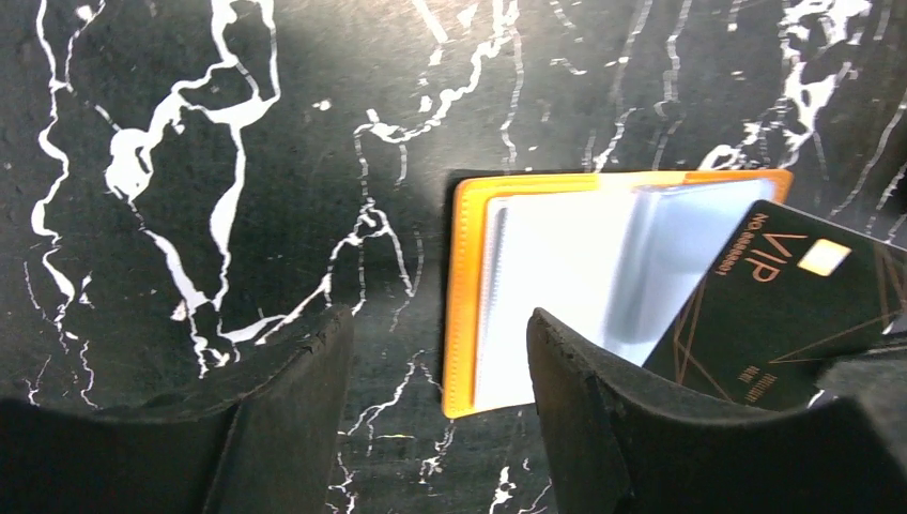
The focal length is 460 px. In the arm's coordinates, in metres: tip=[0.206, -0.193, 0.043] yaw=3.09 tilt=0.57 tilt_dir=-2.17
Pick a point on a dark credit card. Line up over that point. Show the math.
Dark credit card: at (795, 304)
Going straight down, the gripper lands at: (414, 280)
Offset right in the picture ≈ 0.113 m
Offset up in the picture ≈ 0.003 m
Picture right, in the arm's axes = (cos(yaw), sin(yaw)) = (cos(3.09), sin(3.09)) = (-0.999, 0.052)
Picture up, in the arm's axes = (-sin(yaw), cos(yaw)) = (-0.052, -0.999)
Move = offset right * picture right + offset up * picture up = 0.113 * (-0.999, 0.052) + 0.003 * (-0.052, -0.999) = (-0.113, 0.003) m
New position = tip + move = (0.206, -0.193) + (-0.113, 0.003) = (0.093, -0.190) m
Length of the move = sqrt((-0.113)^2 + 0.003^2) = 0.113 m
Lined up before moving (within 0.02 m)? 0.113 >= 0.02, so no
